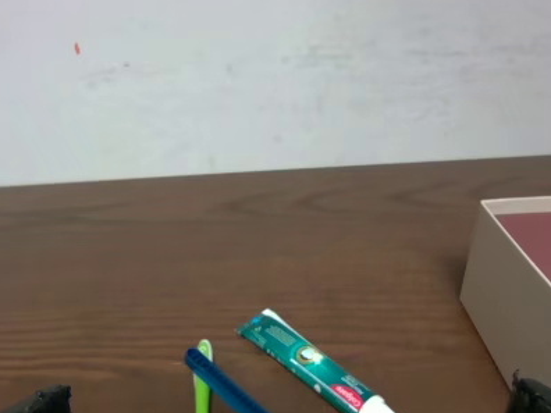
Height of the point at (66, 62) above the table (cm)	15.3
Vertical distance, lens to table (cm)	24.5
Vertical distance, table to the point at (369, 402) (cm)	2.0
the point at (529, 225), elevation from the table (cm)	6.7
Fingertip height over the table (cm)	16.6
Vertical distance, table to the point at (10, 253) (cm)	0.0
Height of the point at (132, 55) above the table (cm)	15.6
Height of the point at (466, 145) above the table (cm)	2.0
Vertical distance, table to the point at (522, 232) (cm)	6.2
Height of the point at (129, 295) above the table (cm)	0.0
